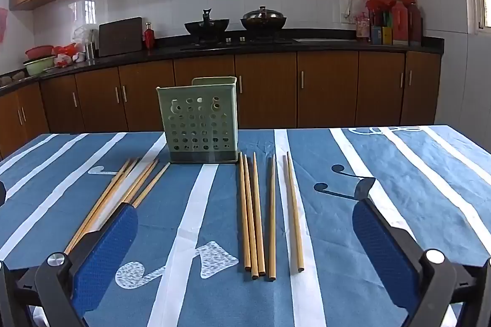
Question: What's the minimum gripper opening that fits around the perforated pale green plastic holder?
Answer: 5.0 inches.

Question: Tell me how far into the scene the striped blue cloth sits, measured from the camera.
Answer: 7.1 inches.

